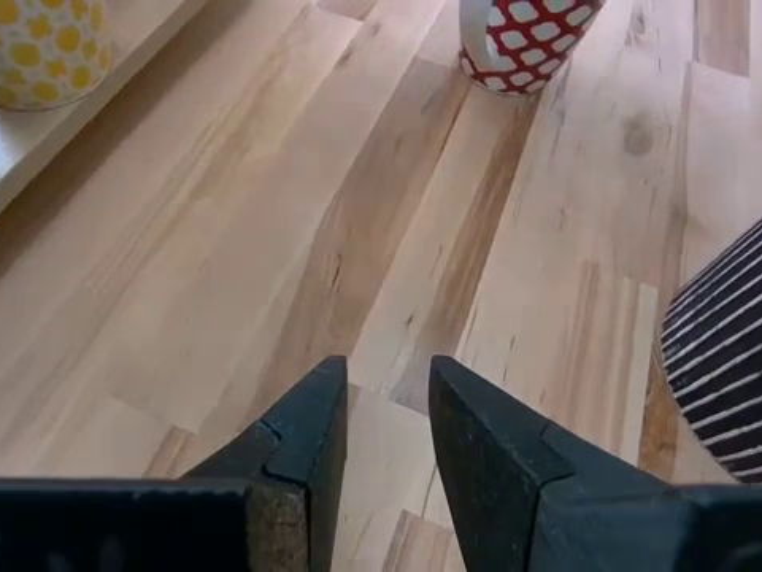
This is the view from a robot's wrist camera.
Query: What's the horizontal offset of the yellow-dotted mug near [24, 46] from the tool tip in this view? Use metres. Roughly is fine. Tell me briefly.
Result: 0.14 m left.
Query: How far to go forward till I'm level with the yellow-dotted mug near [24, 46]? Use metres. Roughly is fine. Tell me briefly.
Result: 0.13 m more.
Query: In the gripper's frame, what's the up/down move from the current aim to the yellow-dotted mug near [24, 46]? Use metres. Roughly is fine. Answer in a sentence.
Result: Offset is 0.08 m up.
